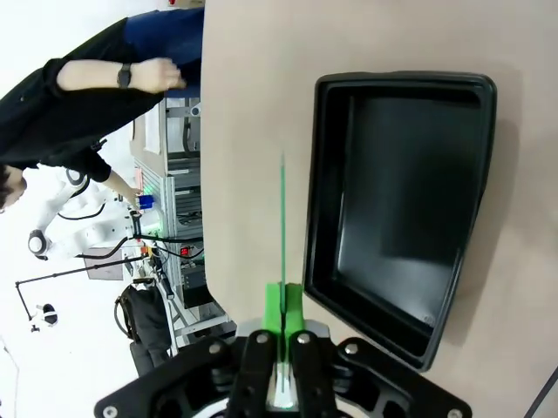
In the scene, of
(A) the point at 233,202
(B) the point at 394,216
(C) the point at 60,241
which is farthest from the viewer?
(C) the point at 60,241

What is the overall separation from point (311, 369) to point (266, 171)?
29.0 centimetres

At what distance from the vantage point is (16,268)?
219.4 centimetres

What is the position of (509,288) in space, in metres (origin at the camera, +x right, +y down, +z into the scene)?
(0.143, 0.044, 0.152)

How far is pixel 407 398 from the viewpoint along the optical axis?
8.1cm

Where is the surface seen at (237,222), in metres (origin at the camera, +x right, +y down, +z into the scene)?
(-0.059, 0.008, 0.447)

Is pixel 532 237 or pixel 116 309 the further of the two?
pixel 116 309

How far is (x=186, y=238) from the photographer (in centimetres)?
155.7

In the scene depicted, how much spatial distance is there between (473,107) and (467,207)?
63 mm

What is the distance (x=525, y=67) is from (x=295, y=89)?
0.218m

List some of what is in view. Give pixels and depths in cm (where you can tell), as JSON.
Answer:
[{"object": "black tray", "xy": [312, 217], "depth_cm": 25.8}, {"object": "BCB", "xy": [282, 217]}, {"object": "worktop", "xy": [252, 105], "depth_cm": 36.8}]

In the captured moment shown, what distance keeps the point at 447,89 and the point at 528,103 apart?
0.051 meters

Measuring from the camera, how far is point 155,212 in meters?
1.530

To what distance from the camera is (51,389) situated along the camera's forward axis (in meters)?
2.531

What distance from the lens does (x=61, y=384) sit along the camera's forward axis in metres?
2.593

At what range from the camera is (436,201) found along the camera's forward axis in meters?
0.192

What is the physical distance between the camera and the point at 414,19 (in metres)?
0.174

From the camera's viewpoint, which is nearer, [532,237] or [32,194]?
[532,237]
